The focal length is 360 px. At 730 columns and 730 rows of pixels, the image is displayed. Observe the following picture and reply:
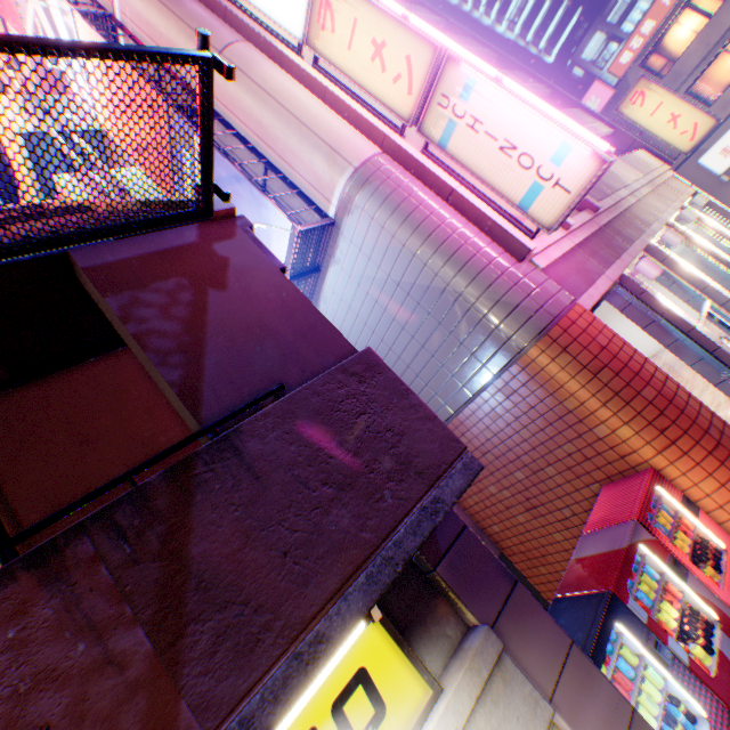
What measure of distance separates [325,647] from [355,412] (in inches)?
50.0

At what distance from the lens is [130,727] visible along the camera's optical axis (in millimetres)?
1369

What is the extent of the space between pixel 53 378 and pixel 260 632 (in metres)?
3.02

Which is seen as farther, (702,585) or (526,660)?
(702,585)

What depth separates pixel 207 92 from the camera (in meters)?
2.50

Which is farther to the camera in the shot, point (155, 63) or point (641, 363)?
point (641, 363)

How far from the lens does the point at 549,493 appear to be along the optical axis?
6.87 meters

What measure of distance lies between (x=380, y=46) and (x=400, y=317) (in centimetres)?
526

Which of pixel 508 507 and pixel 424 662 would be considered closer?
pixel 424 662

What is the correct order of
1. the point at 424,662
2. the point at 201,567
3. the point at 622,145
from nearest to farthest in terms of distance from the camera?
the point at 201,567 < the point at 424,662 < the point at 622,145

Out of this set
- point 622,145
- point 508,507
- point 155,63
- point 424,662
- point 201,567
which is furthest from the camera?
point 622,145

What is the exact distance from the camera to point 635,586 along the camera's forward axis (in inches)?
167

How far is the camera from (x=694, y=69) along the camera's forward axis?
19750mm

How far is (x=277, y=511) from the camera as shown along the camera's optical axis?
1965 mm

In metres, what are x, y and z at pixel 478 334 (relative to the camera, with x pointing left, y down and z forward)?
(-1.99, -0.53, 6.41)

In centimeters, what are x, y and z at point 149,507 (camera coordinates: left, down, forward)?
(106, 70, 179)

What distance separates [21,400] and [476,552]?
13.4 feet

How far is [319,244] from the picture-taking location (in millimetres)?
7934

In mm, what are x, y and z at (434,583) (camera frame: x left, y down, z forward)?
(-578, 1828, 3055)

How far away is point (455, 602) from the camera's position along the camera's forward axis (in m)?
2.95

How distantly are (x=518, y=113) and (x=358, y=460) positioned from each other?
21.6 ft

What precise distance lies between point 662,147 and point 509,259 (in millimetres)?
24588

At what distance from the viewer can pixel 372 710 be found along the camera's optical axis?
233cm
